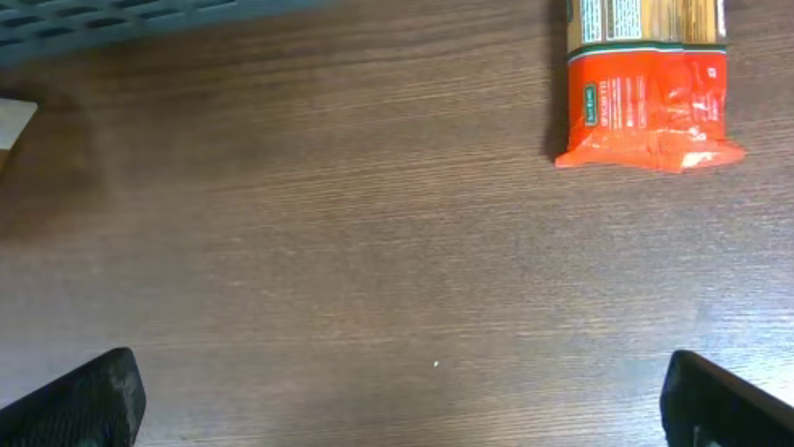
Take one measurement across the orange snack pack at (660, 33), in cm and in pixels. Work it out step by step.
Actual span ≈ 8.5 cm
Opposite edges: (569, 33), (723, 33)
Span in the image = 723 − 569 = 154 px
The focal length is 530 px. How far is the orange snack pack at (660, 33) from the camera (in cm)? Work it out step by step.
Depth = focal length × actual span / span in the image = 530 × 8.5 / 154 = 29.3 cm
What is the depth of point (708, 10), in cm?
29.7
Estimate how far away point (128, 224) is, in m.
0.37
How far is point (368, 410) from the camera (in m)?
0.33
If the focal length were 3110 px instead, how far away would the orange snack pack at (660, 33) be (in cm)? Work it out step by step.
Depth = focal length × actual span / span in the image = 3110 × 8.5 / 154 = 171.7 cm
